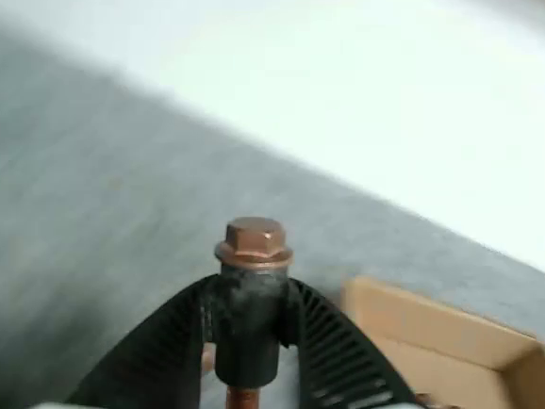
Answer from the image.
### Depth estimate for the spot at pixel 394,204, please. (Unit: meters) Roughly is fine.
0.45

### What distance separates the spot at pixel 44,318 from the camera? (Unit: meters) Roughly is fine.
0.21

### Looking at this photo, is the spot at pixel 374,96 farther from the camera than the spot at pixel 29,343? (yes/no)
Yes.

### Which lies at a shorter distance from the camera: the spot at pixel 160,330 or the spot at pixel 304,172?
spot at pixel 160,330

### what is distance of the spot at pixel 514,10 to the camera
(Unit: meters) Roughly is fine.
0.35

### What's the distance between the spot at pixel 44,318 and the spot at pixel 394,204? (Unit: meters) Roughly is fine.
0.34

### how far between the spot at pixel 374,96 and the spot at pixel 29,343
(Unit: meters) Roughly is fine.
0.34

